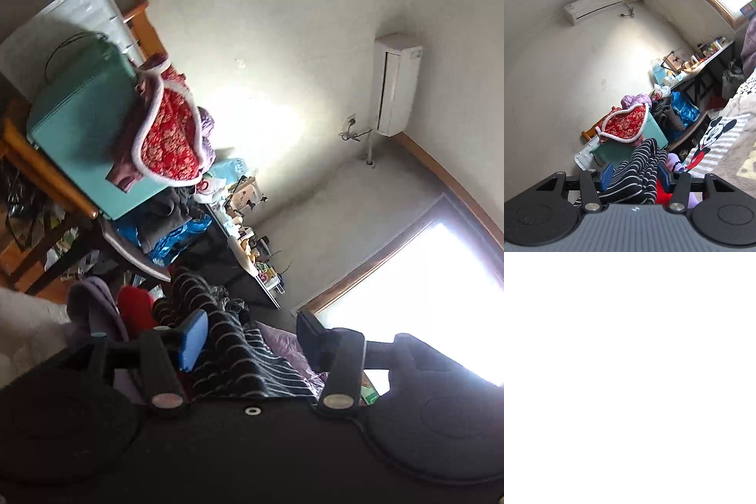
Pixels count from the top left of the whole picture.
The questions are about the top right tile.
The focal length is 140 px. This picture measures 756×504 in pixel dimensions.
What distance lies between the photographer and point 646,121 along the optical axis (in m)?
0.91

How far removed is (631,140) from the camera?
2.870 feet

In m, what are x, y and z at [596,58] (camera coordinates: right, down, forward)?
(-0.383, -0.757, 1.477)

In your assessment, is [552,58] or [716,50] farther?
[552,58]

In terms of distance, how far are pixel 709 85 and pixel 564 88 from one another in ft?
5.79

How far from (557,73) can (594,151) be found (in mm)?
1040

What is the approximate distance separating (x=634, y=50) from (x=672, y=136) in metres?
1.16

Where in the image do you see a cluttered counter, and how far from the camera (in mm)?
(700, 67), 890 mm

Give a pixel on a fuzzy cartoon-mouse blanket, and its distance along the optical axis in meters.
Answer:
(752, 135), 0.290 meters

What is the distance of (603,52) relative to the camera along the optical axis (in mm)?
1498

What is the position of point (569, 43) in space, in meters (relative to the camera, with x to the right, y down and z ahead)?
(-0.730, -0.996, 1.424)

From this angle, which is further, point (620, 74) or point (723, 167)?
point (620, 74)

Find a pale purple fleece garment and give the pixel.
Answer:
[673, 162]

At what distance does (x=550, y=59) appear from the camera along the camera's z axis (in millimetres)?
1364

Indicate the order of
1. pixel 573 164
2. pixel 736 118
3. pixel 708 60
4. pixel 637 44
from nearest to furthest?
pixel 736 118
pixel 708 60
pixel 573 164
pixel 637 44

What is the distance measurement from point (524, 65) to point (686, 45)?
2131mm

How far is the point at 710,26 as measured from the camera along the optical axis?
1.23m

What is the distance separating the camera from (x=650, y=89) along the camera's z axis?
156.4 centimetres

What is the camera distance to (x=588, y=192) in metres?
0.07

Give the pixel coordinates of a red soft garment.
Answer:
(661,194)

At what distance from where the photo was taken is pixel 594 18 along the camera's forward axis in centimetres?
150.5
